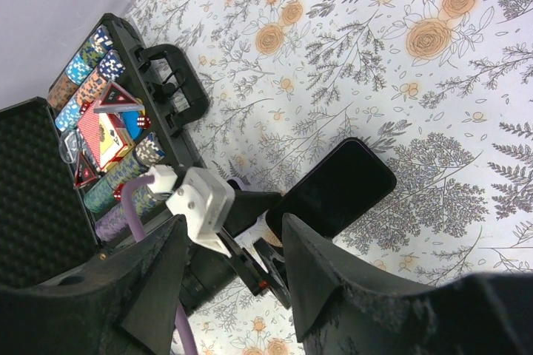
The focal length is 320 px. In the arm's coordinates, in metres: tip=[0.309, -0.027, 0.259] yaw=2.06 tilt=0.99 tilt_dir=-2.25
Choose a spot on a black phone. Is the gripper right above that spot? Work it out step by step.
Black phone: at (349, 181)
Where the gripper would land: (349, 197)
Gap right in the picture ≈ 0.000 m
Gap up in the picture ≈ 0.018 m
Picture right, in the arm's axes = (cos(yaw), sin(yaw)) = (cos(2.06), sin(2.06)) = (-0.470, 0.883)
Picture up, in the arm's axes = (-sin(yaw), cos(yaw)) = (-0.883, -0.470)
Move = gap right × picture right + gap up × picture up = 0.000 × (-0.470, 0.883) + 0.018 × (-0.883, -0.470) = (-0.016, -0.008) m
Goal = tip + move = (0.309, -0.027) + (-0.016, -0.008) = (0.293, -0.035) m
Distance to move = √((-0.016)² + (-0.008)²) = 0.018 m
Lined up (within 0.02 m)? 0.018 < 0.02, so yes
